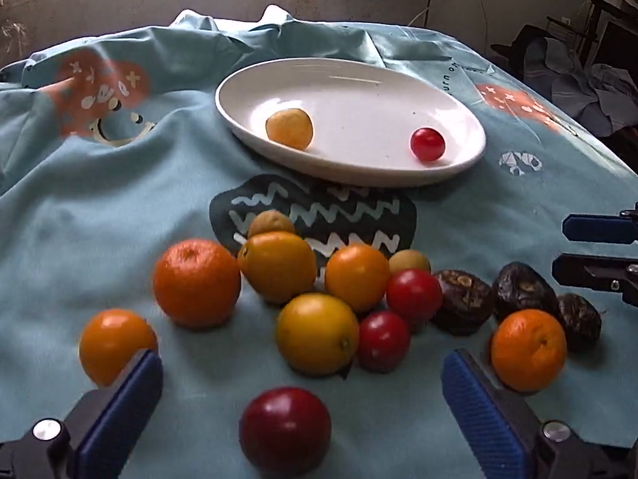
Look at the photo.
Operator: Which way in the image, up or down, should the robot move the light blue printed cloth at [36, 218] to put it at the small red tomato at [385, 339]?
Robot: down
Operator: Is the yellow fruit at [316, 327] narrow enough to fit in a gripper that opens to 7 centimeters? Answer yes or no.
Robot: Yes.
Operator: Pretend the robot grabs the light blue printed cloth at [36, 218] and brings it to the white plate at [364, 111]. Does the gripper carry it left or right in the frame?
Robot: right
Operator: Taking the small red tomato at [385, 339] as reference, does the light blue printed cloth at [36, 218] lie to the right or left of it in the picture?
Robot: left
